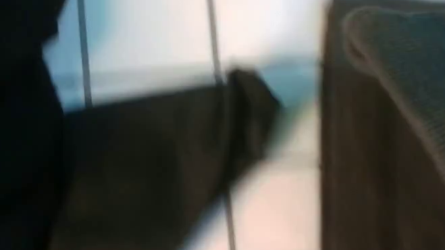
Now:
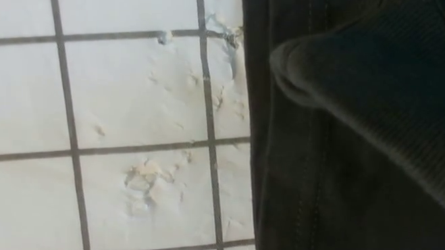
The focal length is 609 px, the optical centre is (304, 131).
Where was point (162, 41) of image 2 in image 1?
out of view
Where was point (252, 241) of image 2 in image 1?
out of view
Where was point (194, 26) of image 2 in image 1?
out of view
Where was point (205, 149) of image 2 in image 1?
out of view
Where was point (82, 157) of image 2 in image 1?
out of view
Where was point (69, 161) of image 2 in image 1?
out of view
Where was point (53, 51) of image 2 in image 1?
out of view
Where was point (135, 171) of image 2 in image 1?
out of view
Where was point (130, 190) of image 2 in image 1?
out of view
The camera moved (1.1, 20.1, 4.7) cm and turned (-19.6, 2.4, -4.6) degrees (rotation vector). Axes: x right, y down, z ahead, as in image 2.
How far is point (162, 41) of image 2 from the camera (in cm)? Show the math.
In image 1: out of view, so can't triangulate
Estimated depth ≈ 20.9 cm
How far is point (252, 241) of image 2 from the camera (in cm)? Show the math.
In image 1: out of view, so can't triangulate
Estimated depth ≈ 22.9 cm
